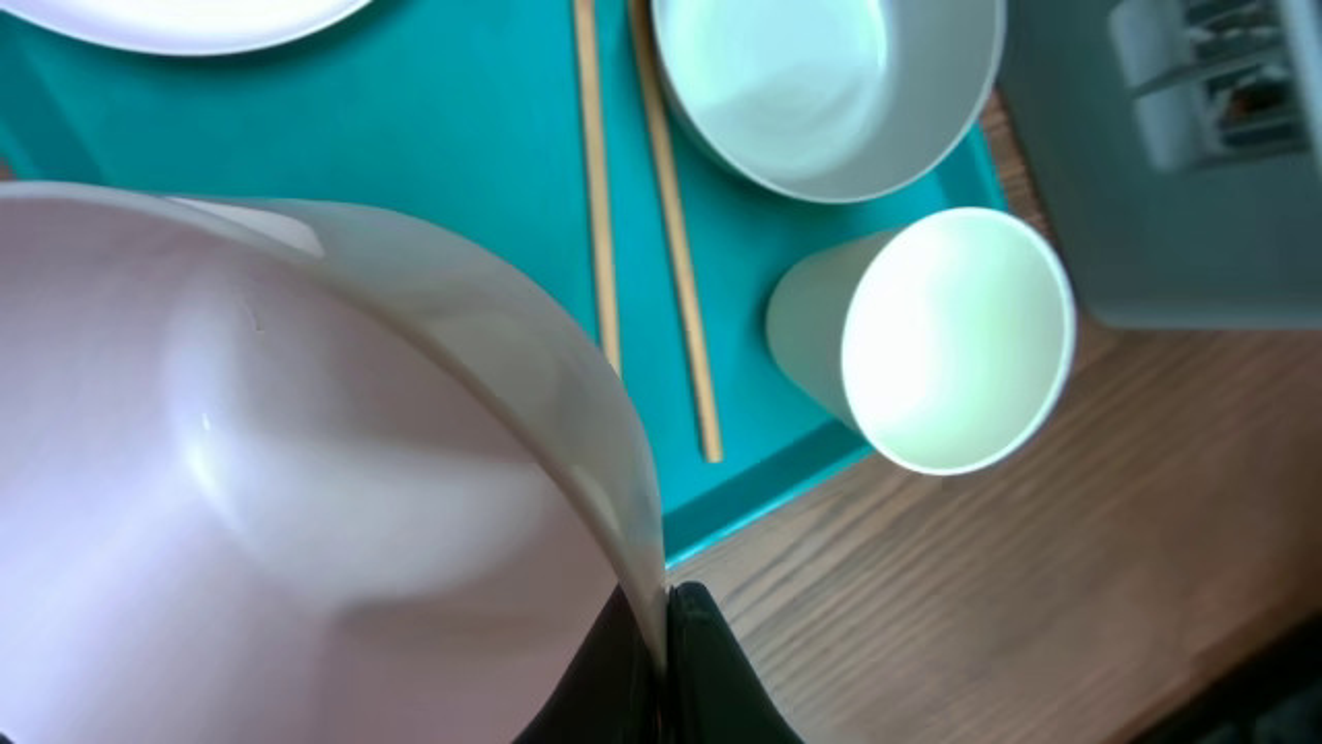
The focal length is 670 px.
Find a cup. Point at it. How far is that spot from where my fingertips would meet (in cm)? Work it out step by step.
Where the fingertips would meet: at (656, 612), depth ≈ 9.5 cm
Cup: at (920, 319), depth ≈ 19.4 cm
Ahead = object depth - fingertip depth = 19.4 - 9.5 = 9.9 cm
Right of the fingertips ≈ 7.5 cm
Down from the fingertips ≈ -5.0 cm
Total distance = √(ahead² + right² + down²) = √(9.9² + 7.5² + (-5.0)²) = 13.4 cm
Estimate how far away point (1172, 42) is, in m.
0.216
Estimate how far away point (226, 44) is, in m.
0.203
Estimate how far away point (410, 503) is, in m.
0.140
